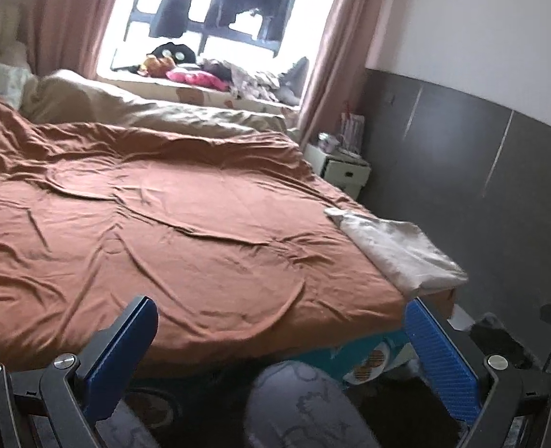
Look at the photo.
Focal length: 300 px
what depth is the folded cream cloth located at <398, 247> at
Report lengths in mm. 832 mm.
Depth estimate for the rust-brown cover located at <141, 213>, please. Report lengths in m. 0.686 m.
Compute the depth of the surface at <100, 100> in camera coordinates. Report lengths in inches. 44.0 in.
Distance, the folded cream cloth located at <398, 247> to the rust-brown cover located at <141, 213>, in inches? 28.1 in.
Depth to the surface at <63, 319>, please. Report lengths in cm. 34.8 cm.
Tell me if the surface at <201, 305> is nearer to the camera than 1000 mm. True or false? True.
